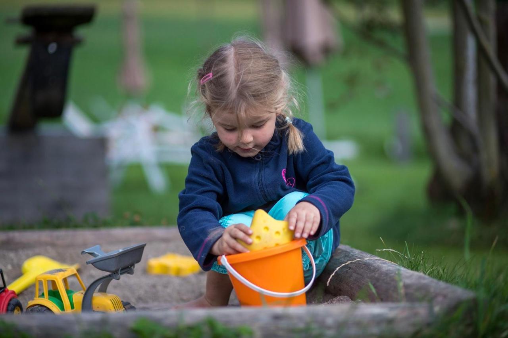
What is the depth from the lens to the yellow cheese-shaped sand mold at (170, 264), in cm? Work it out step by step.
Edges: (146, 263), (200, 267)
True size across the line of sight: about 26.7 cm
Size in the image = sqrt((200 - 146)^2 + (267 - 263)^2) = 54 px
Focal length: about 1140 px
Depth = focal length * true size / size in the image = 1140 * 26.7 / 54 = 563.7 cm
